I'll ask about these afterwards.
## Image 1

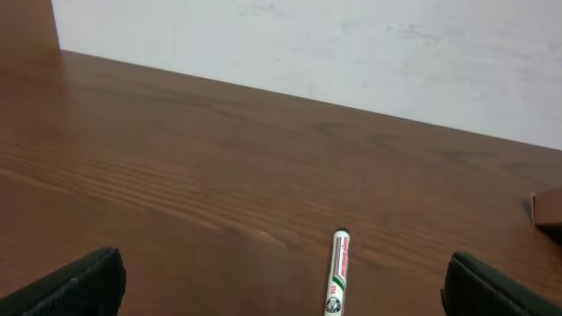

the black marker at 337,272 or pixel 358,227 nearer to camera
The black marker at 337,272.

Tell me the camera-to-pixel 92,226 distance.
About 32.4 cm.

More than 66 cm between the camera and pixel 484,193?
No.

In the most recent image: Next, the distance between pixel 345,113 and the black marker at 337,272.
About 36.1 cm.

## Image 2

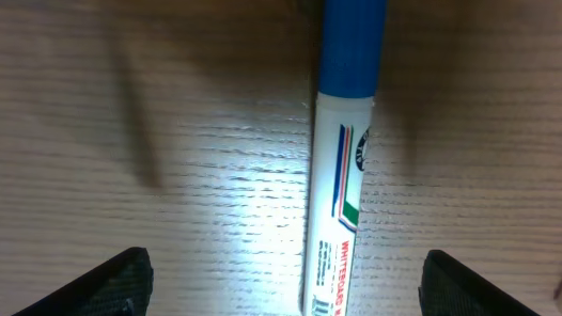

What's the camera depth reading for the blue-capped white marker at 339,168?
About 8.8 cm.

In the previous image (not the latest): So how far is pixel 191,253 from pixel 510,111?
About 53.9 cm.

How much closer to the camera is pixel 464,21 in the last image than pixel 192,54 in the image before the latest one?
56.5 cm.

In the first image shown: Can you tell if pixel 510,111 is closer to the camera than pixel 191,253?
No.

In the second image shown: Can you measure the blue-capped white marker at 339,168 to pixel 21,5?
About 9.0 cm.

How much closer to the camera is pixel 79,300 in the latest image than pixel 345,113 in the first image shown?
53.4 cm.

